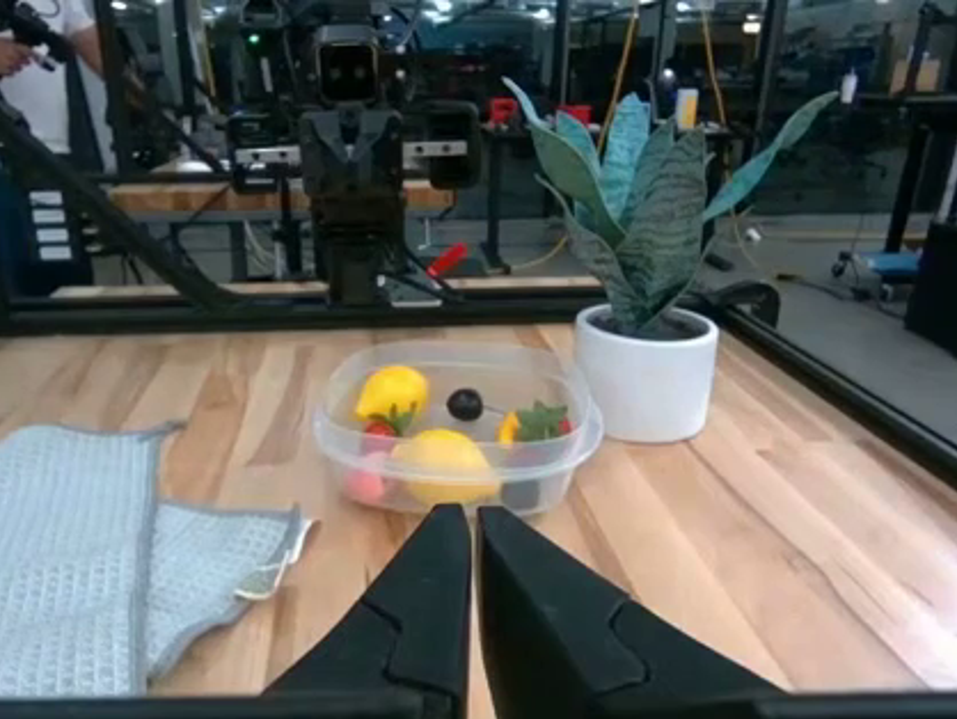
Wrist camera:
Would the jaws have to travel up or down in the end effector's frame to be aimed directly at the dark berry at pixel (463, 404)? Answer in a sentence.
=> In the end effector's frame, the vertical direction toward the dark berry at pixel (463, 404) is down.
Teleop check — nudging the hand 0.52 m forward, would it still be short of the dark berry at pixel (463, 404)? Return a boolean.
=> False
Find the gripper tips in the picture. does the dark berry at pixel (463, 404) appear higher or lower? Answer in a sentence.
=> The dark berry at pixel (463, 404) is higher in the picture.
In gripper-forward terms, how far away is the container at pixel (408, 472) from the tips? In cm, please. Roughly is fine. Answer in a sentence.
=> Measured along the approach axis, the fingertips are short of the container at pixel (408, 472) by 26 cm.
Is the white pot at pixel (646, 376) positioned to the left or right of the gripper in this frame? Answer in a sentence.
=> The lateral correction needed for the white pot at pixel (646, 376) is to the right.
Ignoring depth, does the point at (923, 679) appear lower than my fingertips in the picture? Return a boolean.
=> True.
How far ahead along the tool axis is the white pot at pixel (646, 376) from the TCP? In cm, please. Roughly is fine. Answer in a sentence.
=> Along where the gripper points, the separation between its tips and the white pot at pixel (646, 376) is 37 cm.
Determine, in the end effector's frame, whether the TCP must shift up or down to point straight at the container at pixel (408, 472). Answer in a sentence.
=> In the gripper's frame, the vertical direction toward the container at pixel (408, 472) is down.
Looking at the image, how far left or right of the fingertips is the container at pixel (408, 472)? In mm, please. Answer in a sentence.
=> The arm's lateral step to align the jaws with the container at pixel (408, 472) is 16 mm left.
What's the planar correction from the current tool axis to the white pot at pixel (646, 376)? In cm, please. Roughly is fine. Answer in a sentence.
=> In the end effector's frame, pointing the fingers straight at the white pot at pixel (646, 376) calls for a shift of 14 cm right and 10 cm down.
